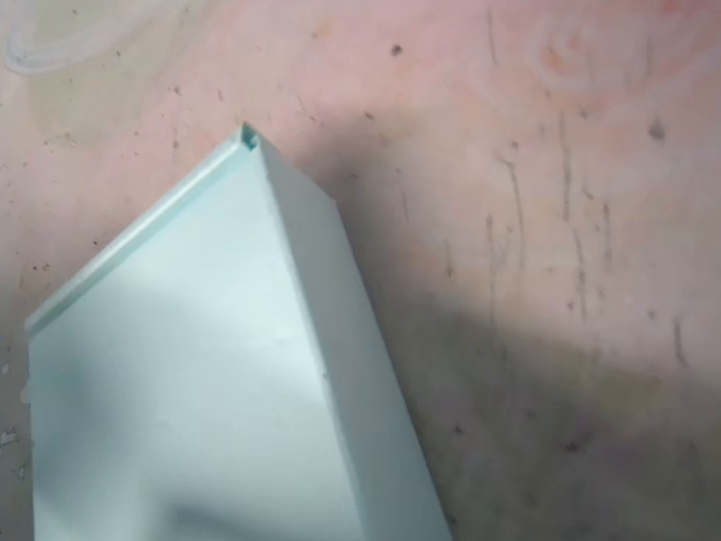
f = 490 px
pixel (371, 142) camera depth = 0.160 meters.
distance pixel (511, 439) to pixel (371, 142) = 0.089 meters.
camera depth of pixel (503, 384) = 0.122 meters.
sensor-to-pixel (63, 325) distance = 0.137 meters.
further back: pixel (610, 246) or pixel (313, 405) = Pixel (610, 246).
